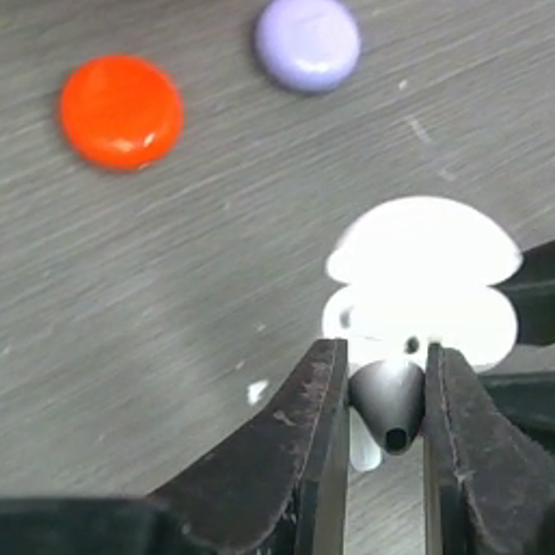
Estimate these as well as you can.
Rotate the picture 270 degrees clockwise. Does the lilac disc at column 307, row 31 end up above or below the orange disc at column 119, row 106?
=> above
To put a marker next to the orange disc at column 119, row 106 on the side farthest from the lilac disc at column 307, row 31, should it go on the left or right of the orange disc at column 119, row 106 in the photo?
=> left
